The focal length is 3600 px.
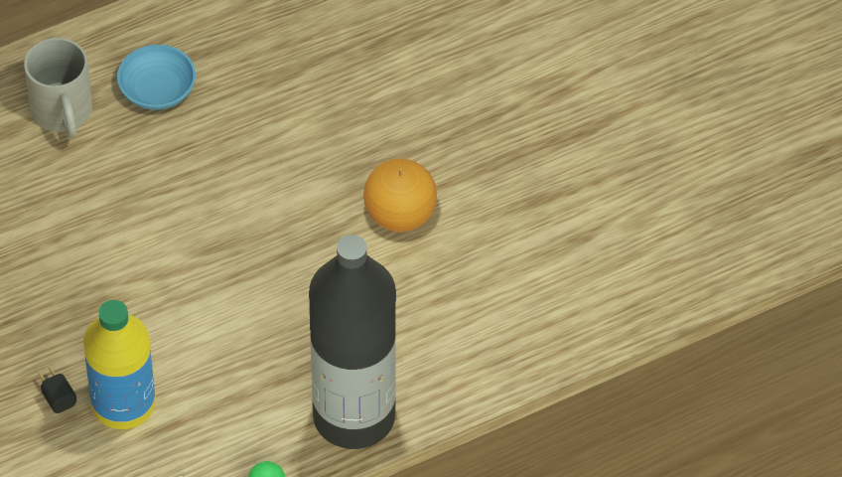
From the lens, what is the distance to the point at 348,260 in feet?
11.699

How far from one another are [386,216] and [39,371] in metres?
0.413

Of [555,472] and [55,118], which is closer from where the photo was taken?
[55,118]

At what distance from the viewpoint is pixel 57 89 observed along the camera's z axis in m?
3.972

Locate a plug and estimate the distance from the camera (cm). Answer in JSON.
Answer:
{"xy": [58, 392], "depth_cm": 380.9}

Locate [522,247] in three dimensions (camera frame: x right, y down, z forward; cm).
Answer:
(11.2, 1.0, 395.1)

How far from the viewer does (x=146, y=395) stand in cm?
378.5

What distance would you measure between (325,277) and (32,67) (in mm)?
578

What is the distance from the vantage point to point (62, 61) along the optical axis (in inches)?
159.00

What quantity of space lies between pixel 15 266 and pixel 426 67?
20.77 inches

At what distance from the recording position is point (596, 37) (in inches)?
162.17

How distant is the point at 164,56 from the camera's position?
4.082 metres

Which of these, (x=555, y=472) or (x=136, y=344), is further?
(x=555, y=472)

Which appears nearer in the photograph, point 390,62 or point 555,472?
point 390,62

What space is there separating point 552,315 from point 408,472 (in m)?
0.780

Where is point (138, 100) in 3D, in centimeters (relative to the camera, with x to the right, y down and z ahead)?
(-31.8, -15.5, 405.3)

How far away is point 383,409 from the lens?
3763 mm

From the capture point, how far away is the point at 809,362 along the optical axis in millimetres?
4735

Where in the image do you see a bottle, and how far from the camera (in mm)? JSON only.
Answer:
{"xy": [119, 368], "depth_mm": 3716}
